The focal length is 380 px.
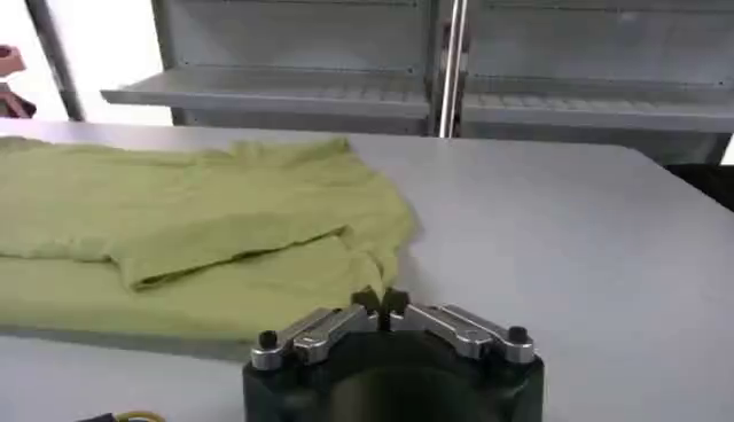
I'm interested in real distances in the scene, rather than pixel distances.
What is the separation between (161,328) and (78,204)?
0.212 meters

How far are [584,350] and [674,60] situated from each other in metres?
1.416

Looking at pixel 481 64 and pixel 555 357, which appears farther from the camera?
pixel 481 64

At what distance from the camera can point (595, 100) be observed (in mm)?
1042

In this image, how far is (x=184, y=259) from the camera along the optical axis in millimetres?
281

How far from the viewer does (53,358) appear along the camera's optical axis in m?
0.212

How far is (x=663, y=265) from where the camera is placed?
0.301 meters

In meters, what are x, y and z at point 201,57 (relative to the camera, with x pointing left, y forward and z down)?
(0.603, 1.335, -0.568)

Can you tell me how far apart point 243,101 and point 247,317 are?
3.011 ft

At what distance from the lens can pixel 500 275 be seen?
286 mm

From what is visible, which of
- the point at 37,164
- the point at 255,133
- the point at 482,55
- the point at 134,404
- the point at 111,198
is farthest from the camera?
the point at 482,55

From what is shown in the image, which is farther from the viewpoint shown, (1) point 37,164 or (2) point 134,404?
(1) point 37,164

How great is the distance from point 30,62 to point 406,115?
72.01 inches

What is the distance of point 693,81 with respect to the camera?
48.38 inches

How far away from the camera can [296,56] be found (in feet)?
4.281

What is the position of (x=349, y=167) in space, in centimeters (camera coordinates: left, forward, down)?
(2.6, 44.1, -5.8)

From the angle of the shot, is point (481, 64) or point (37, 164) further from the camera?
point (481, 64)

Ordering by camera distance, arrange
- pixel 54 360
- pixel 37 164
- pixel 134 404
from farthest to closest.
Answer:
1. pixel 37 164
2. pixel 54 360
3. pixel 134 404

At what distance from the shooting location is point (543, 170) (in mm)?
462

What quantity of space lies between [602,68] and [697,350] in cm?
129.2

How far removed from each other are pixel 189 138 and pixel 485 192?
40.9 cm

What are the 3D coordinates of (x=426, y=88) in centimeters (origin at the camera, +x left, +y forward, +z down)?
(-16.3, 113.4, -38.7)

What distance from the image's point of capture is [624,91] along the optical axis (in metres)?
1.147
